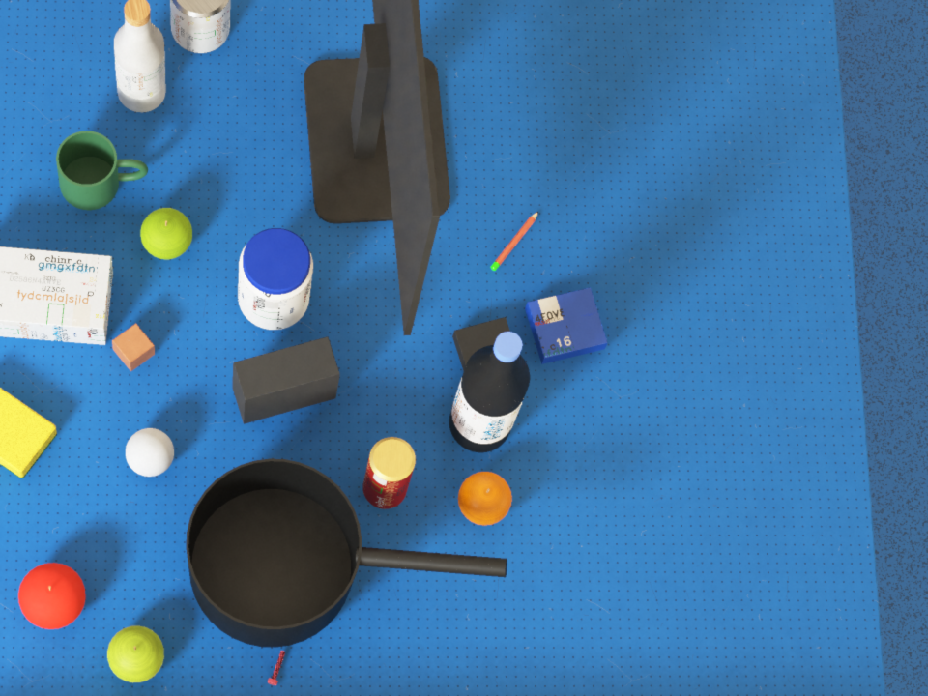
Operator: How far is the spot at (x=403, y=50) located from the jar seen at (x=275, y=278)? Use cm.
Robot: Approx. 35 centimeters.
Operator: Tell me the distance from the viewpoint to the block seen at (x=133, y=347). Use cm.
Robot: Approx. 300 centimeters.
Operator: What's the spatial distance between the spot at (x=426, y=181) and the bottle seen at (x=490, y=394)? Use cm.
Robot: Approx. 35 centimeters.
